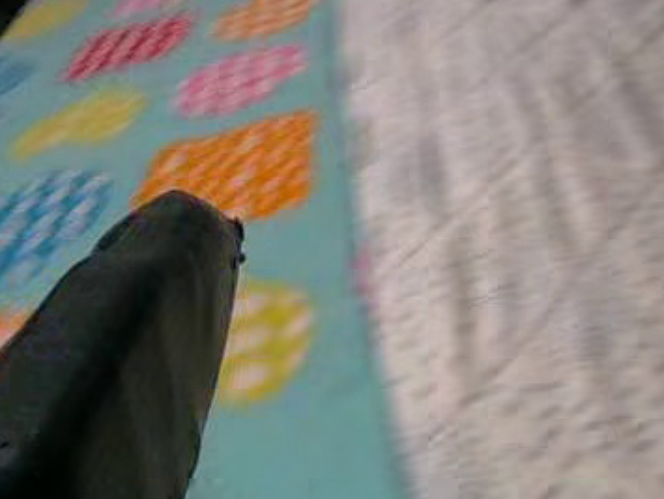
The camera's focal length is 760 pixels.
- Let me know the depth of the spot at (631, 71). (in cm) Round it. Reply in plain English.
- Relative to the camera, the spot at (631, 71) sits at a depth of 52 cm.
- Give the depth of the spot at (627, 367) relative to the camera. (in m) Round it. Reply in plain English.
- The spot at (627, 367) appears at a camera distance of 0.33 m.
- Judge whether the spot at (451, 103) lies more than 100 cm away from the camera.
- no
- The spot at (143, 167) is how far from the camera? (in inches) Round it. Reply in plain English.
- The camera is separated from the spot at (143, 167) by 24 in.
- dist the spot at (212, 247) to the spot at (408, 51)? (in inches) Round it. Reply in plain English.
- distance from the spot at (212, 247) to the spot at (408, 51) is roughly 24 in
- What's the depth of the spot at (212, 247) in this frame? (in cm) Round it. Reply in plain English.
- From the lens, the spot at (212, 247) is about 9 cm away.
